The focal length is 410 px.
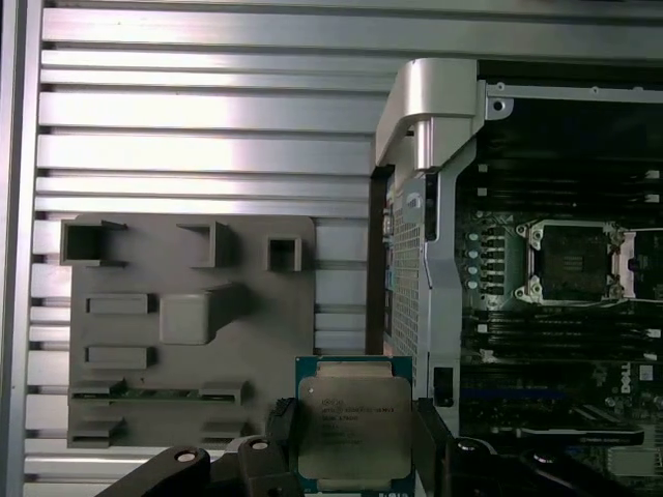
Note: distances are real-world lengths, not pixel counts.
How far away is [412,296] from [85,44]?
38.0 centimetres

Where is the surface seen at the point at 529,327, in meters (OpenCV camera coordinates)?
(0.174, 0.064, 0.356)

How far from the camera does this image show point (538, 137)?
0.292m

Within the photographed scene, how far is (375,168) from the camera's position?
33.2 centimetres

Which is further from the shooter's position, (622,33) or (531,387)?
(622,33)

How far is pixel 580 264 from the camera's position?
0.357 m

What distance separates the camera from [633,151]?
325 mm

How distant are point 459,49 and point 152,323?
37.8cm

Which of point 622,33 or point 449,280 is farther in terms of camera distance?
point 622,33

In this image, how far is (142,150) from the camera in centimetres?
37.7

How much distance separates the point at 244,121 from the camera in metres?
0.378

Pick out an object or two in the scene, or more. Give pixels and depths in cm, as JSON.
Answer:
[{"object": "grey fixture", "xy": [188, 331], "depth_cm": 22.9}, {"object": "cpu", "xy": [352, 419], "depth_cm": 15.3}, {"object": "socket", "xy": [572, 262], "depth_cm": 35.7}]

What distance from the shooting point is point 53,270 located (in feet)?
1.224

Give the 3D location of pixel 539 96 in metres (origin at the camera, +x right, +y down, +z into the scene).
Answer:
(0.108, -0.081, 0.210)

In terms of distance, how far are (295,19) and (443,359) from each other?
1.103ft

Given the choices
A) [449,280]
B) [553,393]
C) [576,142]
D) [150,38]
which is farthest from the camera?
[150,38]

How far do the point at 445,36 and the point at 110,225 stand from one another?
0.347 metres

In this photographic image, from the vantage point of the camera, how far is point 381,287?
0.357 m
